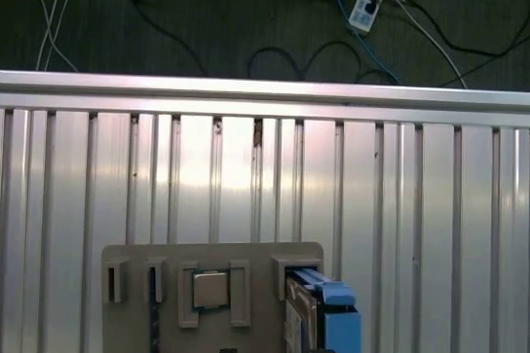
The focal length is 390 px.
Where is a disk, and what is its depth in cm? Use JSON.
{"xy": [302, 321], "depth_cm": 25.4}
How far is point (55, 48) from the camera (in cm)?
121.7
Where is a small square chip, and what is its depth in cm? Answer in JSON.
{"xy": [209, 290], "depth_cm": 35.1}
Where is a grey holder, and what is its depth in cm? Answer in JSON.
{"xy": [139, 314], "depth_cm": 35.8}
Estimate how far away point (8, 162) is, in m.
0.368
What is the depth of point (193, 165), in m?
0.373
